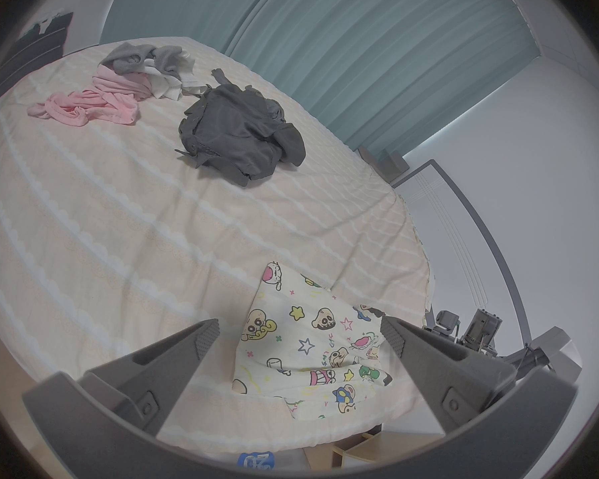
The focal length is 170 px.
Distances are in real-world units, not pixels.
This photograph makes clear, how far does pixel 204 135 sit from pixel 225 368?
0.355 metres

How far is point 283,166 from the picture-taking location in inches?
18.43

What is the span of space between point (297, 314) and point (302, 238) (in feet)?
0.584

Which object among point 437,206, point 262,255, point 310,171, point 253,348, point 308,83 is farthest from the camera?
point 308,83

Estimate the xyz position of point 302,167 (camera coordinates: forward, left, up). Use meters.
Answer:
(0.539, -0.011, 0.236)

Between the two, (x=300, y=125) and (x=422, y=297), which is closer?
(x=422, y=297)

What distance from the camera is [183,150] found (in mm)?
275

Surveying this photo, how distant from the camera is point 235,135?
0.899 ft

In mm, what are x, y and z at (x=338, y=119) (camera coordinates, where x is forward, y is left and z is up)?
(1253, -333, 1008)

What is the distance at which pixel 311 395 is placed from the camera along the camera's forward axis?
0.201 meters

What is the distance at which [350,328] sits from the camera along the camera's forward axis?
0.953 feet

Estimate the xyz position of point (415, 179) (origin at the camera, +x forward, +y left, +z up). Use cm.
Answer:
(117.5, -92.5, 47.9)

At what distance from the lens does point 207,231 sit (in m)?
0.249

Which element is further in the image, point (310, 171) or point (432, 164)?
point (432, 164)

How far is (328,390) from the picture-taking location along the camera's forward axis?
0.687 ft

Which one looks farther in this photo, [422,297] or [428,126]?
[428,126]

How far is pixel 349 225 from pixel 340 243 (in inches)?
4.01

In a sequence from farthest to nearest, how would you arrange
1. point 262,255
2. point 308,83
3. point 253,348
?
point 308,83
point 262,255
point 253,348

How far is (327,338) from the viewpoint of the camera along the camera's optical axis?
0.253 m

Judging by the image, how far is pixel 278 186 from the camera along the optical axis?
40.9cm

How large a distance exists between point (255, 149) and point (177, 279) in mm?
259

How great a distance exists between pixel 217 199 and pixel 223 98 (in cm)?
26.1

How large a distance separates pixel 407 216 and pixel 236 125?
32.78 inches
